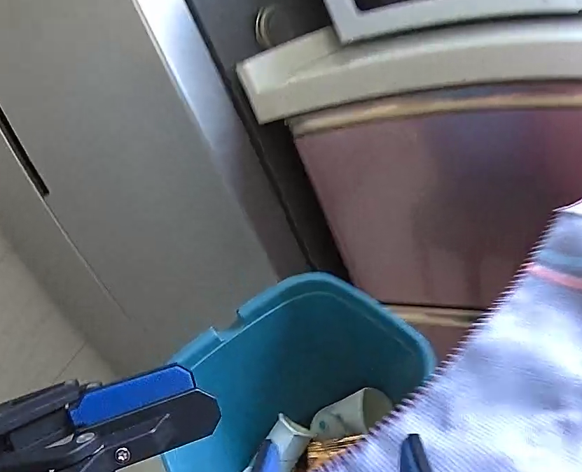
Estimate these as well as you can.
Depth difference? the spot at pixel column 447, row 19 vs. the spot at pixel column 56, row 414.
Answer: Looks like 0.377 metres.
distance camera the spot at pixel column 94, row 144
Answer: 0.615 metres or so.
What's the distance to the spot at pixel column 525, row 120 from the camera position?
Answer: It's roughly 0.384 metres from the lens.
